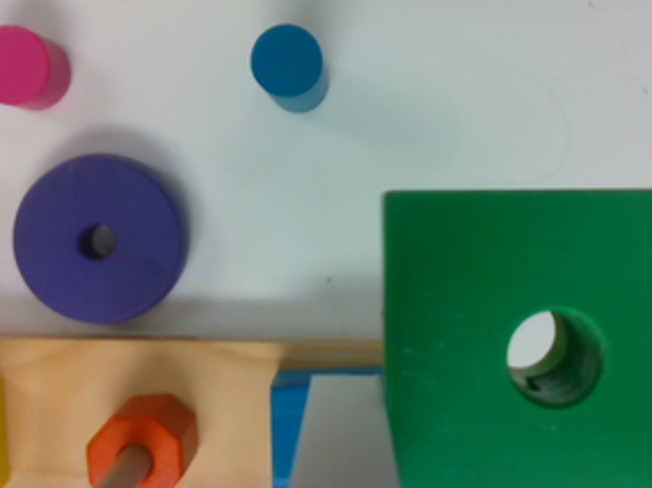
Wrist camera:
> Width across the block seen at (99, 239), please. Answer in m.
~0.076 meters
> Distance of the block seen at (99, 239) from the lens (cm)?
~34.0 centimeters
